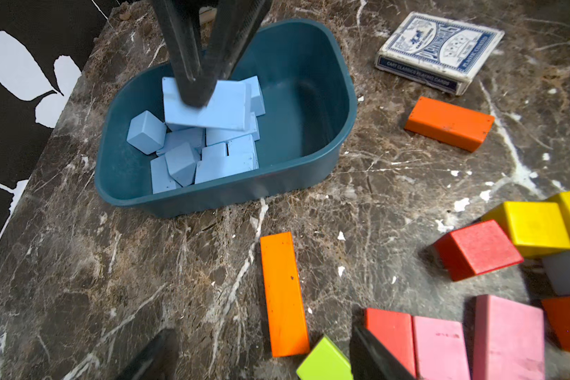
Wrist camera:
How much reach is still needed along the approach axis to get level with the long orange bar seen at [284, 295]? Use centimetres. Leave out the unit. 7.7
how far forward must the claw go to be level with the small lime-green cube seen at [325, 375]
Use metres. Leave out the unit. 0.027
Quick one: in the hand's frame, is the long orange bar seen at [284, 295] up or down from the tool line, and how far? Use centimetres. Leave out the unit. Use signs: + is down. +6.1
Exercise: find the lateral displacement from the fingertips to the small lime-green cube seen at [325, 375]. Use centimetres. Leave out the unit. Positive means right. +4.3
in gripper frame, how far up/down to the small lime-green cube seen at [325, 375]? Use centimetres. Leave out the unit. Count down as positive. +7.5
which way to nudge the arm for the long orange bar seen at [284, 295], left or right right
